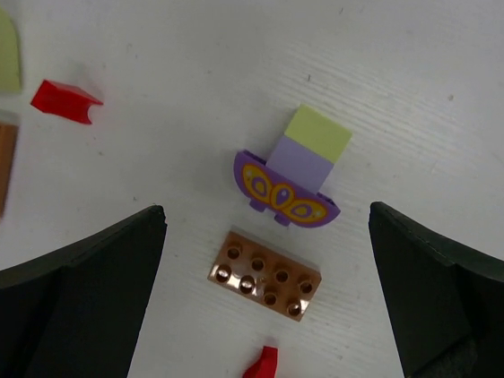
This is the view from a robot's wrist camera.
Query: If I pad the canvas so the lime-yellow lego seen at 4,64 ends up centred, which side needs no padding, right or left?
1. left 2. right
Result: 2
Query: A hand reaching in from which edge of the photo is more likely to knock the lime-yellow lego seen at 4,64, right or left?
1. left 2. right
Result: 1
